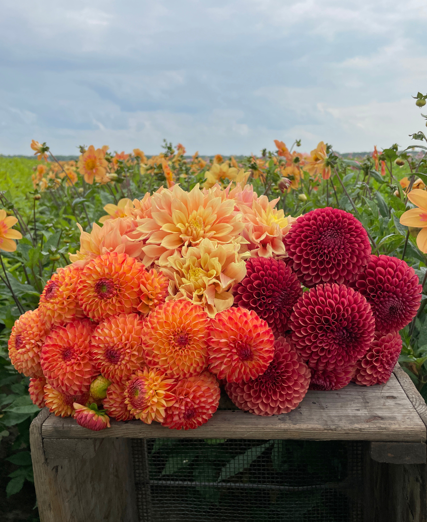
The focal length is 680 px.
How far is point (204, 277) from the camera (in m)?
0.76
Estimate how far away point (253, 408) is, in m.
0.77
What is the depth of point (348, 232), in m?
0.79
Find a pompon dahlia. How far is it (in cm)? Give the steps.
Pixel: (327, 246)
Opposite edges: (285, 248), (370, 245)
Size in pixels = √((370 - 285)² + (248 - 245)²) = 85 px
True size ≈ 9.7 cm
Distance from the camera = focal length · true size / size in pixels = 680 · 9.7 / 85 = 77.6 cm
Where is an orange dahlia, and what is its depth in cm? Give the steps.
Pixel: (239, 345)
Opposite edges: (238, 382), (239, 307)
Size in pixels = √((239 - 238)² + (382 - 307)²) = 75 px
True size ≈ 7.9 cm
Distance from the camera = focal length · true size / size in pixels = 680 · 7.9 / 75 = 71.6 cm
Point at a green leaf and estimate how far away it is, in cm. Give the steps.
Pixel: (243, 461)
Opposite edges: (218, 479), (272, 441)
Size in pixels = √((272 - 218)² + (479 - 441)²) = 66 px
True size ≈ 9.4 cm
Distance from the camera = focal length · true size / size in pixels = 680 · 9.4 / 66 = 96.8 cm
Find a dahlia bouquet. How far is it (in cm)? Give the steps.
Pixel: (212, 311)
Opposite edges: (11, 339), (415, 283)
Size in pixels = √((415 - 11)² + (339 - 283)²) = 408 px
True size ≈ 46.0 cm
Distance from the camera = focal length · true size / size in pixels = 680 · 46.0 / 408 = 76.7 cm
